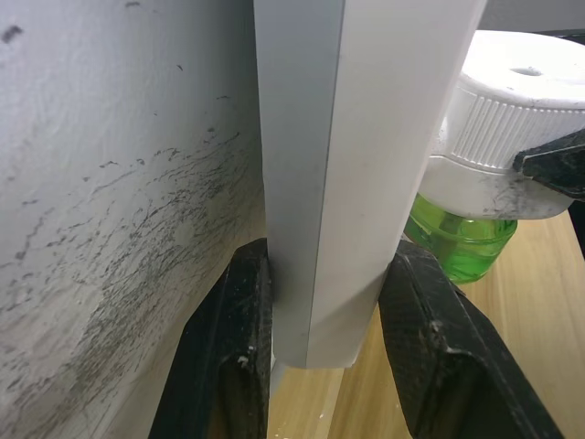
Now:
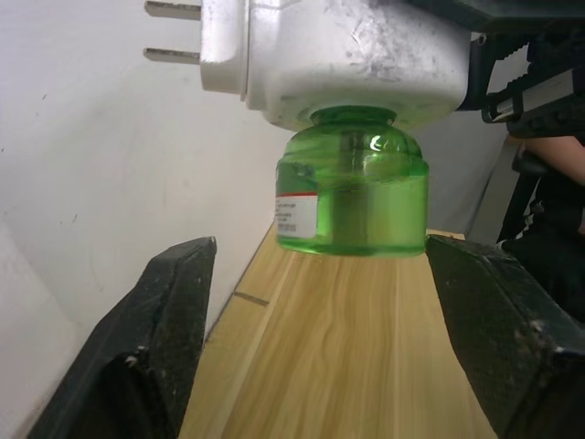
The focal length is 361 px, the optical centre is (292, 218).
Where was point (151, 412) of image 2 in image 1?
on the gripper
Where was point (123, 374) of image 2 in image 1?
on the gripper
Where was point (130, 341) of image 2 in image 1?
on the gripper
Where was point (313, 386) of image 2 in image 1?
hidden
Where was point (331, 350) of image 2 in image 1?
hidden
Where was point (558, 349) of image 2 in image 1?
on the gripper
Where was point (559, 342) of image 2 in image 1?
on the gripper
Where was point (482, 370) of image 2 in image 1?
on the gripper
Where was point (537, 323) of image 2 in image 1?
on the gripper
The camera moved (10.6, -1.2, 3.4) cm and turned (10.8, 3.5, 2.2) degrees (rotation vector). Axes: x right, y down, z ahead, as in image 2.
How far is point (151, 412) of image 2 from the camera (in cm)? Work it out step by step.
Same point in image 1: it moves with the camera, so can't triangulate
Estimated depth ~ 6.2 cm
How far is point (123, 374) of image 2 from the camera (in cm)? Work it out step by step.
Same point in image 1: it moves with the camera, so can't triangulate
Estimated depth ~ 5.6 cm
